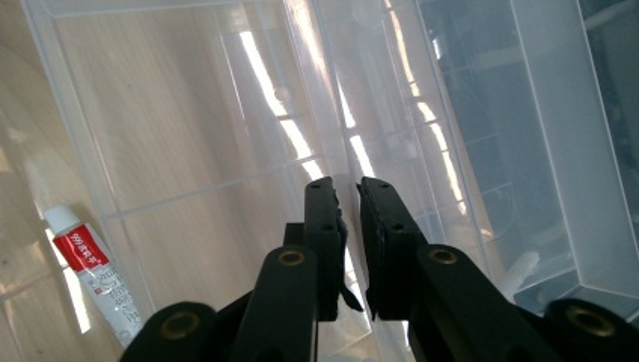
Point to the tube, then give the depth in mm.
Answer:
(94, 267), 210 mm

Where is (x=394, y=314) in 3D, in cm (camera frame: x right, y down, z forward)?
(1.9, 3.4, 8.2)

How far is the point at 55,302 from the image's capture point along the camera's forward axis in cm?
21.9

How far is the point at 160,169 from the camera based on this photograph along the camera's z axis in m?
0.25

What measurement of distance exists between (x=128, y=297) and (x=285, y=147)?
0.16 meters

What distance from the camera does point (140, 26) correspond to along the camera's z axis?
0.811ft

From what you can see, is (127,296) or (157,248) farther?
(157,248)

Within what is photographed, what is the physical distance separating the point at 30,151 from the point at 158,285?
12.5 cm

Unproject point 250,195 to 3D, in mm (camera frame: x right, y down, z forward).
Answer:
(-56, 12, 270)

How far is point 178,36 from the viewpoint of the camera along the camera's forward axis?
25.7 cm

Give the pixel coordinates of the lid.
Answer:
[339,113]

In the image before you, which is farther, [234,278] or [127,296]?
[234,278]

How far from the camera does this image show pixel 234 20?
271 mm

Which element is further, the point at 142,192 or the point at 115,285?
the point at 142,192

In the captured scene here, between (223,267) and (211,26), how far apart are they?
195mm

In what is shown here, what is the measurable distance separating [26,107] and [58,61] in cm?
3.8

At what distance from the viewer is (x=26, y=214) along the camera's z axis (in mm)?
215

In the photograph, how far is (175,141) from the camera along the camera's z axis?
251 millimetres

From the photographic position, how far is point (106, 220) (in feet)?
0.76
